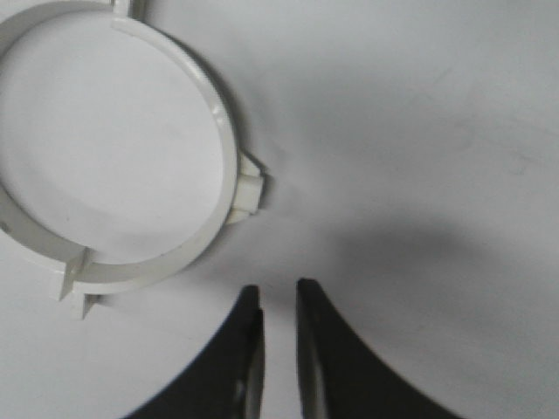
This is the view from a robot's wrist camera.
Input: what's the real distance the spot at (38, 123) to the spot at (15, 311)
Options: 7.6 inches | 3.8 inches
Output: 3.8 inches
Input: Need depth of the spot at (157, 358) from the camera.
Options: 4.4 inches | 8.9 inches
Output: 8.9 inches
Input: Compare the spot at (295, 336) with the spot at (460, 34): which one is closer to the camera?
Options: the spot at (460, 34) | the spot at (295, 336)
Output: the spot at (460, 34)
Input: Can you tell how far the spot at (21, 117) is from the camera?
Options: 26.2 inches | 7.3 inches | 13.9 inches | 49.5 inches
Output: 7.3 inches
